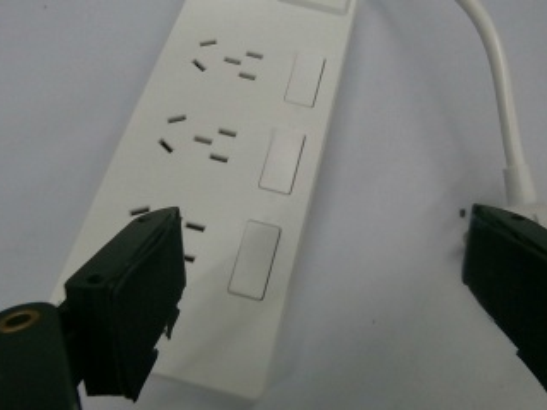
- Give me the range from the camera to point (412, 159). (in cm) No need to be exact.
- around 19 centimetres
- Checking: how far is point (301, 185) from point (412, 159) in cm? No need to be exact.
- around 7 centimetres
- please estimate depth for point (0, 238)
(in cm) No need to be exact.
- around 17 centimetres
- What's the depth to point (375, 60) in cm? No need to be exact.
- around 21 centimetres
